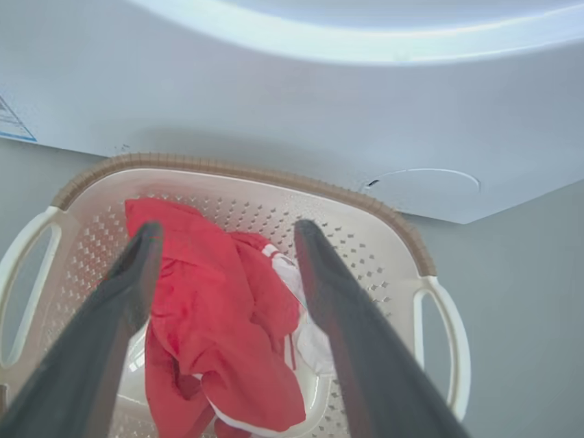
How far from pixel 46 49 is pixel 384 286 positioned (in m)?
0.338

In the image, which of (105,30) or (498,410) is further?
(498,410)

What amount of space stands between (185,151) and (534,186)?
34.3 centimetres

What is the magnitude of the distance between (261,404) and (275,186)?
0.180m

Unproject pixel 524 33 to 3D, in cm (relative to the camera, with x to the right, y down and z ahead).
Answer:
(13.2, -10.7, 20.7)

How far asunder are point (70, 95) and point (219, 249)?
19.1cm

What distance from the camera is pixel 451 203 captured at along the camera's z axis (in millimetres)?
406

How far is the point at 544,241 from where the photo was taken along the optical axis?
53.0cm

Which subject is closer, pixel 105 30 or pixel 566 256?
pixel 105 30

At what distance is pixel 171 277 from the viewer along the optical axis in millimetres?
256

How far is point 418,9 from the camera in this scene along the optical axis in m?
0.207

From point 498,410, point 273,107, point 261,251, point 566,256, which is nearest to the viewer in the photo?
point 273,107

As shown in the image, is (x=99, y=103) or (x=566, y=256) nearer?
(x=99, y=103)

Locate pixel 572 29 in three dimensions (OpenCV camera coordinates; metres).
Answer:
(0.153, -0.104, 0.200)

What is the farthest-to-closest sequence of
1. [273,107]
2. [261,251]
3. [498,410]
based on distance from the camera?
[498,410] > [261,251] > [273,107]

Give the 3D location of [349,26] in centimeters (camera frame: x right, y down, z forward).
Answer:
(3.6, -12.2, 21.7)

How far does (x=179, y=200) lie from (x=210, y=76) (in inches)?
4.63

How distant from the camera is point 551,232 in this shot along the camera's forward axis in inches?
21.25

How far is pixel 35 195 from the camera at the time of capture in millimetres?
345

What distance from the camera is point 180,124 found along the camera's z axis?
296mm

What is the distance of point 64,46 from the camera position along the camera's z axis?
21.6cm

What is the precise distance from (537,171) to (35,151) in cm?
52.7

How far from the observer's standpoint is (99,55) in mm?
223
